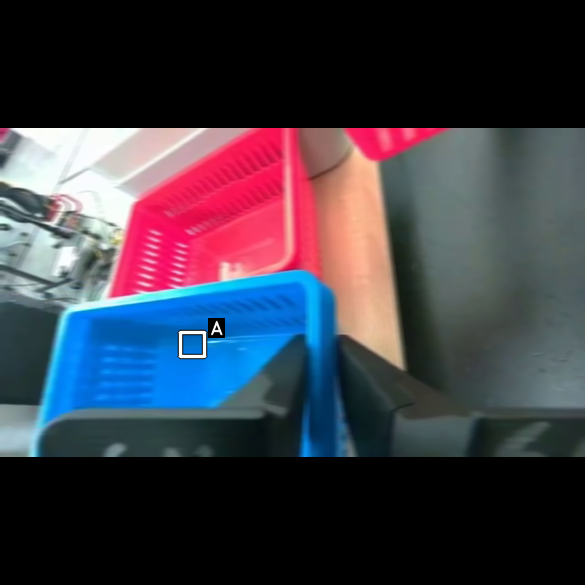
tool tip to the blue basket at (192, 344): 12 cm
